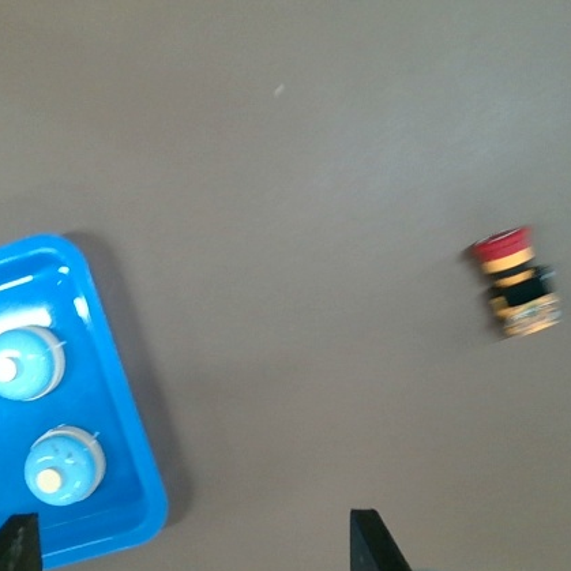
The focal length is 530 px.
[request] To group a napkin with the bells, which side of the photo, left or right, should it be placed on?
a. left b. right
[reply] a
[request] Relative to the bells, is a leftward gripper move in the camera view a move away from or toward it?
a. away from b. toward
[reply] b
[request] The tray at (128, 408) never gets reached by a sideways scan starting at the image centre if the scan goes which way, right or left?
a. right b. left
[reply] a
